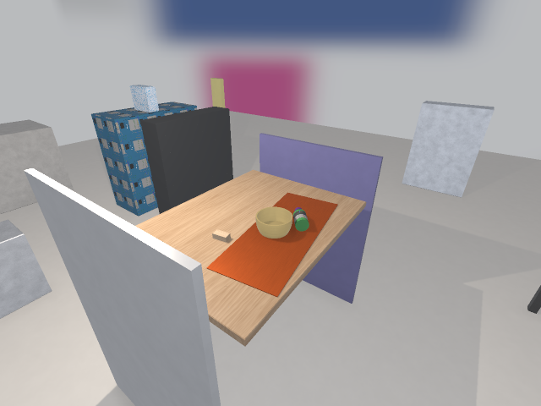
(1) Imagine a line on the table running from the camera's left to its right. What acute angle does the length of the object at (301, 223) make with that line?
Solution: 88 degrees
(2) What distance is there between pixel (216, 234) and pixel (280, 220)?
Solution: 25 centimetres
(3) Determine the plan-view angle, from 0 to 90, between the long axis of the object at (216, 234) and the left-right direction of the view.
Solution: 26 degrees
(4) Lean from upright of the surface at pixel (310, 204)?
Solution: 90 degrees
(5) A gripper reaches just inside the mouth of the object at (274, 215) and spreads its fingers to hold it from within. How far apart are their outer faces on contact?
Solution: 12 centimetres
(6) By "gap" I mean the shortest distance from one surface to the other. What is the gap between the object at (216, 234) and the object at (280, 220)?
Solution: 10 centimetres
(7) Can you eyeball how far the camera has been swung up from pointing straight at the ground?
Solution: 62 degrees
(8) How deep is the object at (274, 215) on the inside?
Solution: 5 centimetres
